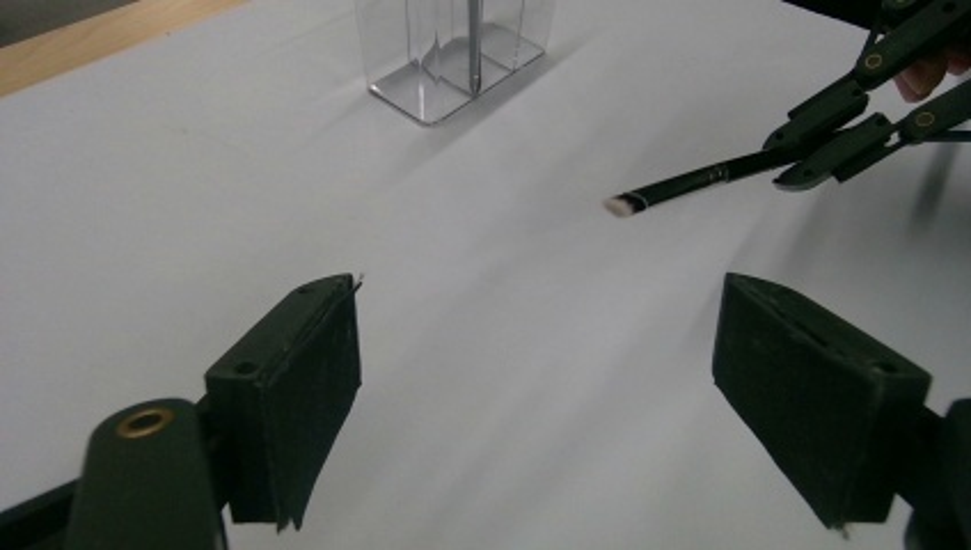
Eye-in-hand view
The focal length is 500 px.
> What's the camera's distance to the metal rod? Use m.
0.30
